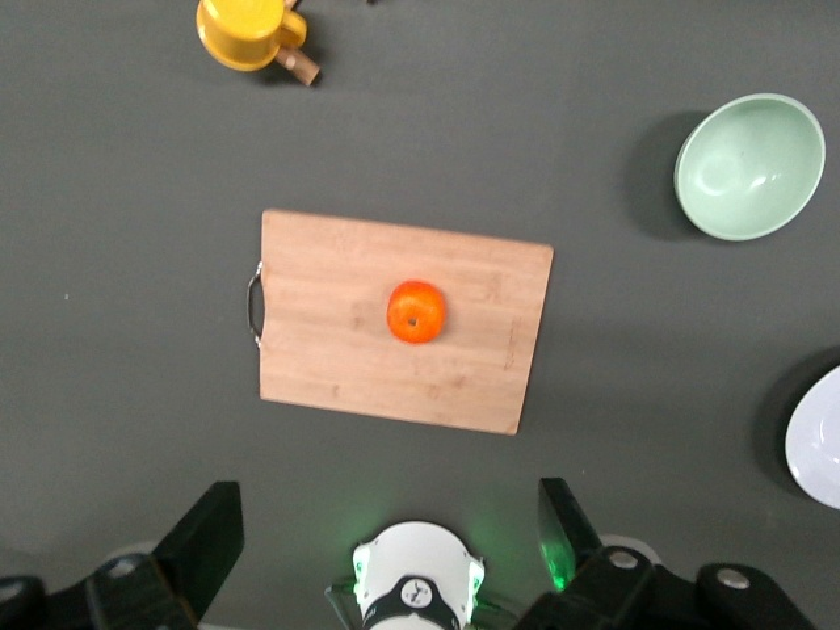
Measure the straight-line distance from the orange at pixel <415, 305> to the yellow cup at pixel <243, 33>.
Just about 29.2 cm.
Tell me how far it is between the plate at pixel <811, 442> and the bowl at pixel <751, 163>.
Roughly 34.2 cm in a straight line.
Which one is closer to the lens, the yellow cup at pixel <243, 33> or the wooden cutting board at pixel <331, 355>, in this image?
The yellow cup is nearer the lens.
Grasp planning: width of the orange at pixel <415, 305>?
My estimate is 6.2 cm.
Hey, how wide's the wooden cutting board at pixel <331, 355>?
Around 32.2 cm, I'd say.
What's the depth of the orange at pixel <415, 305> in this frame?
It's about 53.7 cm away.
